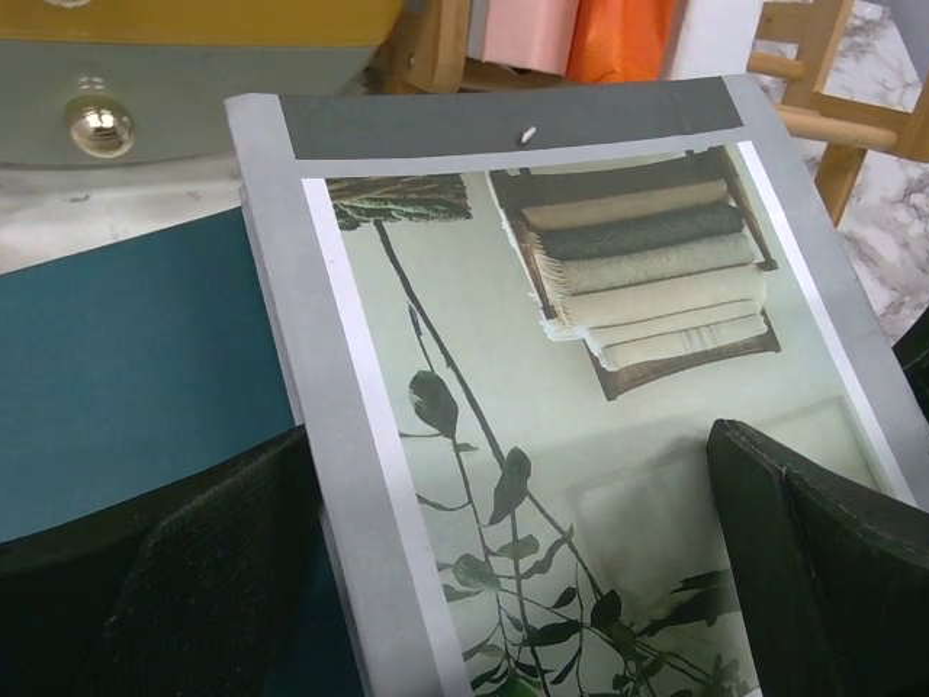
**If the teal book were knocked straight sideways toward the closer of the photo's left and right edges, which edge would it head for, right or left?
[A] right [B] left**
[B]

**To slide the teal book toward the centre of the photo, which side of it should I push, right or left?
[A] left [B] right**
[A]

